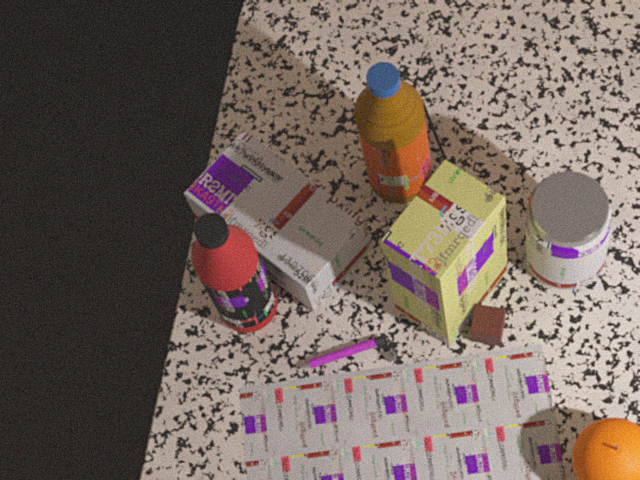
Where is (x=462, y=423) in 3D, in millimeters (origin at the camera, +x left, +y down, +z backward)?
(-135, 174, -1348)

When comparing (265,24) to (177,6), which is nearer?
(265,24)

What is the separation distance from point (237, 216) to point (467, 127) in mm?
264

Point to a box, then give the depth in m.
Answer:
(446, 251), 1.231 m

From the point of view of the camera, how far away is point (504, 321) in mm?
1372

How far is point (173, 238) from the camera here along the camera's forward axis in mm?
2524

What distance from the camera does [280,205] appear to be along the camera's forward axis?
1.391 m

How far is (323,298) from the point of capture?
1.407 meters

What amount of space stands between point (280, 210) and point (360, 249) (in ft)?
0.293

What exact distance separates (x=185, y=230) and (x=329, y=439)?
3.978 ft

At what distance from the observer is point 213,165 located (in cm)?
141.8

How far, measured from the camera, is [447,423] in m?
1.350

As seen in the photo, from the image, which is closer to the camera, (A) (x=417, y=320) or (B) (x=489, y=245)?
(B) (x=489, y=245)

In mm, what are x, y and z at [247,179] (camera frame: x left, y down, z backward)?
(72, -60, -1407)

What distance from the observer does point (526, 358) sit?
4.478 feet

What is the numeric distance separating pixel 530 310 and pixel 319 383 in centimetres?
21.7

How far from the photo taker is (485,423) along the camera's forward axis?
1345mm

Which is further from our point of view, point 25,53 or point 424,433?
point 25,53
